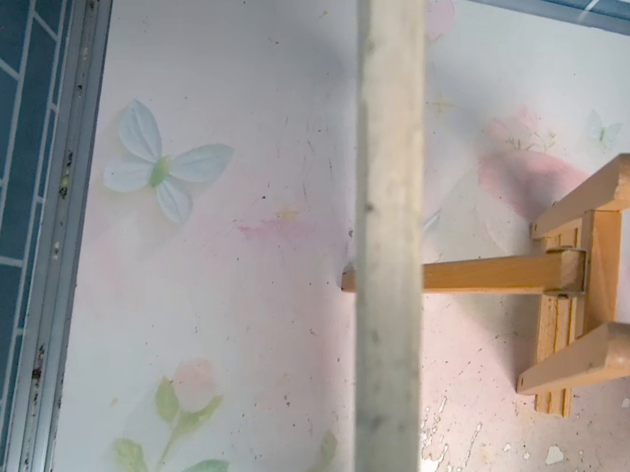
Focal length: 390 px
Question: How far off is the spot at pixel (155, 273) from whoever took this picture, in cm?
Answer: Its depth is about 39.9 centimeters.

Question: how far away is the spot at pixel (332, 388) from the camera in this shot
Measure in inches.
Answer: 14.7 inches, roughly.

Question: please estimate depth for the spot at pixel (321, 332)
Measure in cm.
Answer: 38.3 centimeters, roughly.

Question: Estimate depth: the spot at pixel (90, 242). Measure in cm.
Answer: It's about 40.8 centimeters away.

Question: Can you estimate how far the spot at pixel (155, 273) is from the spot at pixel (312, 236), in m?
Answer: The distance is about 0.152 meters.

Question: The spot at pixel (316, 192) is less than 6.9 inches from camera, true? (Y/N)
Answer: N

